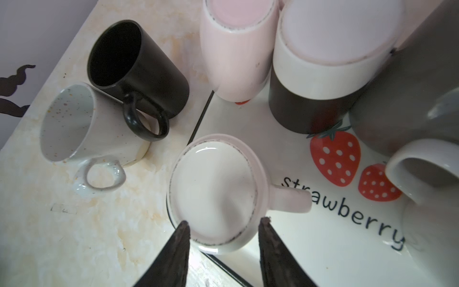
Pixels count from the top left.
Gripper fingertips to the white mug @ [86, 135], straight line: more than 0.08 m? (Y/N)
Answer:
Y
What camera-frame translation would place the white mug @ [86, 135] exactly where the black mug @ [131, 70] is (left/right, up/down, forward/back)? Report lengths in m. Use signs: + is left and down and forward.
Answer:
-0.046, -0.060, -0.002
